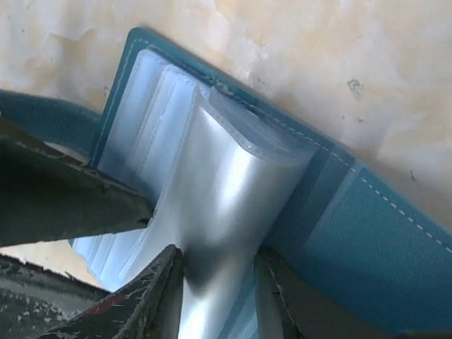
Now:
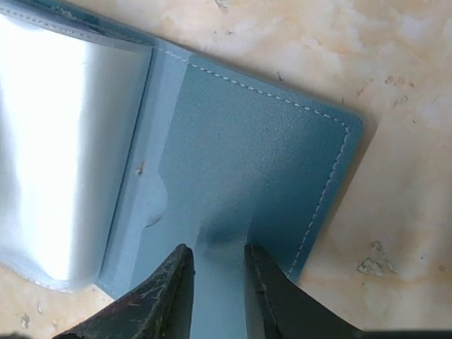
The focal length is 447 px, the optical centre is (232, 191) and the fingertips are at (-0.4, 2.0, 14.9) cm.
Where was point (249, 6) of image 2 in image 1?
[387, 97]
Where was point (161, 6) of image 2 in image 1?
[283, 80]
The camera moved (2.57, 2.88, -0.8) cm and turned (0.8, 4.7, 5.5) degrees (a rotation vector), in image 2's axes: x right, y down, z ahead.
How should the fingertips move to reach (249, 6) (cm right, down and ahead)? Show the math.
Same point in image 1: (387, 97)
Lens distortion: small
With the camera's turn undone = (387, 97) rotated by (-0.8, -4.7, -5.5) degrees = (338, 93)
Disparity in x = 338 - 249 = 89 px
Pixels from centre = 338 - 232 = 106 px
Depth = (focal length · move right - pixels from centre · move ahead) / disparity = (447 · 2.57 - 106 · (-0.8)) / 89 = (1148.79 - (-84.8)) / 89 = 1233.59 / 89 = 13.9 cm
Right of the camera = (x - centre x) · depth / focal length = (249 - 232) · 13.9 / 447 = 0.5 cm
Down from the camera = (y - centre y) · depth / focal length = (6 - 191) · 13.9 / 447 = -5.8 cm
Offset = (right, down, depth) - fingertips = (0.5, -5.8, 13.9) - (-0.4, 2.0, 14.9) = (0.9, -7.8, -1.0) cm
Between the fingers? no
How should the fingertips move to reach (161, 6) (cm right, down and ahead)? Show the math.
Same point in image 1: (283, 80)
Lens distortion: small
With the camera's turn undone = (283, 80) rotated by (-0.8, -4.7, -5.5) degrees = (236, 85)
Disparity in y = 85 - 6 = 79 px
Pixels from centre = 85 - 191 = -106 px
Depth = (focal length · move down - pixels from centre · move ahead) / disparity = (447 · 2.88 - (-106) · (-0.8)) / 79 = (1287.36 - 84.8) / 79 = 1202.56 / 79 = 15.2 cm
Right of the camera = (x - centre x) · depth / focal length = (161 - 232) · 15.2 / 447 = -2.4 cm
Down from the camera = (y - centre y) · depth / focal length = (6 - 191) · 15.2 / 447 = -6.3 cm
Offset = (right, down, depth) - fingertips = (-2.4, -6.3, 15.2) - (-0.4, 2.0, 14.9) = (-2.0, -8.3, 0.3) cm
Between the fingers? no
